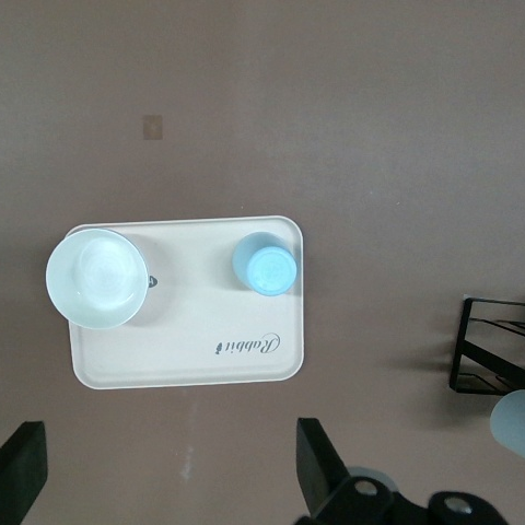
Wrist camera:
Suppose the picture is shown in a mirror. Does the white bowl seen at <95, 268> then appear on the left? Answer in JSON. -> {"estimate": "no"}
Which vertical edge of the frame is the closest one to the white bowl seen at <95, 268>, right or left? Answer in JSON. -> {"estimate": "left"}
